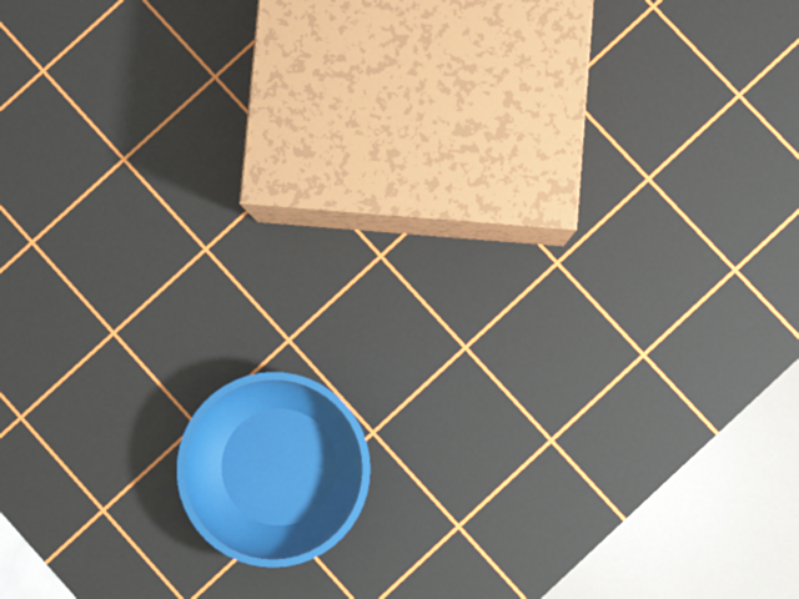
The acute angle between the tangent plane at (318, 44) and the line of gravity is 90 degrees.
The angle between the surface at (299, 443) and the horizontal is 0 degrees.
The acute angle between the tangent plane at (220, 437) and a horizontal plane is 42 degrees.
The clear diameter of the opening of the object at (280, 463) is 3in.
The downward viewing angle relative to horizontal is 85 degrees.
